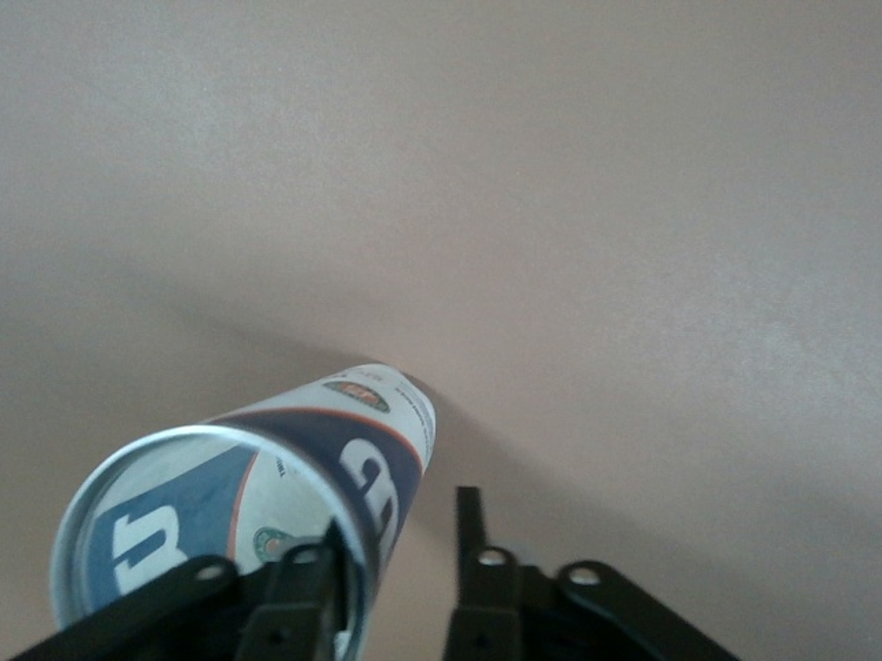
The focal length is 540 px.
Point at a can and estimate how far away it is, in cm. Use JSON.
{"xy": [245, 485], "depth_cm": 20.1}
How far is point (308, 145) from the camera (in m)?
0.32
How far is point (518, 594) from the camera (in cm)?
11.0
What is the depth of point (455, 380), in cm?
32.0
